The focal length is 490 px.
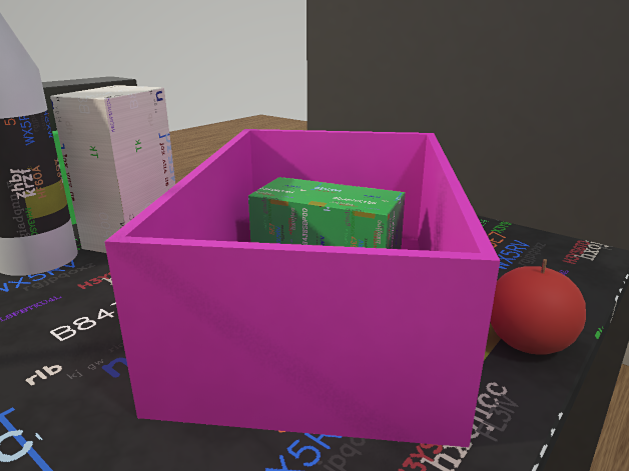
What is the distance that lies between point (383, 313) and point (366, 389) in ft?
0.17

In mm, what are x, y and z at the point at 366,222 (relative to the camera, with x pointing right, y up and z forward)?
(44, 11, 418)

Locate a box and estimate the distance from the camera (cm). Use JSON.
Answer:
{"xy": [113, 155], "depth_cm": 46.9}

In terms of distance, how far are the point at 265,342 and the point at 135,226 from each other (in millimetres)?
98

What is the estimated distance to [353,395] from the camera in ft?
0.91

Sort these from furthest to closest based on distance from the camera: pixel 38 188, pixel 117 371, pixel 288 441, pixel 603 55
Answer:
pixel 603 55
pixel 38 188
pixel 117 371
pixel 288 441

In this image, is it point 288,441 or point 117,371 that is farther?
point 117,371

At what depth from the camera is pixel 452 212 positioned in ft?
1.09

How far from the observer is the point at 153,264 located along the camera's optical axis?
0.26m

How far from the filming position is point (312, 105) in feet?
2.92

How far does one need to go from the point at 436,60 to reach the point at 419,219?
30.7cm

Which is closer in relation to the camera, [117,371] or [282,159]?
[117,371]

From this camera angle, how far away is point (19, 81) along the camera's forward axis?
0.42 metres

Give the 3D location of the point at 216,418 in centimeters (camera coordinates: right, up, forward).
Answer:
(-5.9, -11.1, 29.7)

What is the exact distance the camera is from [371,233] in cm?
42.0

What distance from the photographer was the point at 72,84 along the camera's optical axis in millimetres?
2153

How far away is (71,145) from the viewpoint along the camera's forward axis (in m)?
0.48

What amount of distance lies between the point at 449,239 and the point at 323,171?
0.22 m
